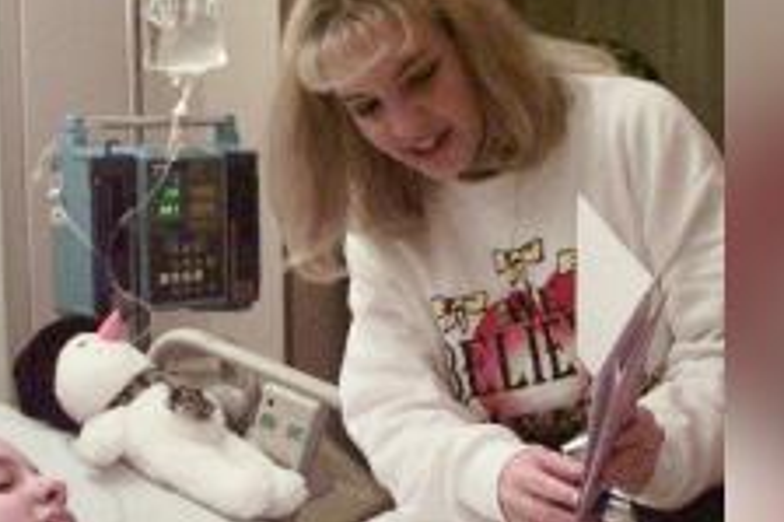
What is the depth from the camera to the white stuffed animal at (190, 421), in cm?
122.5
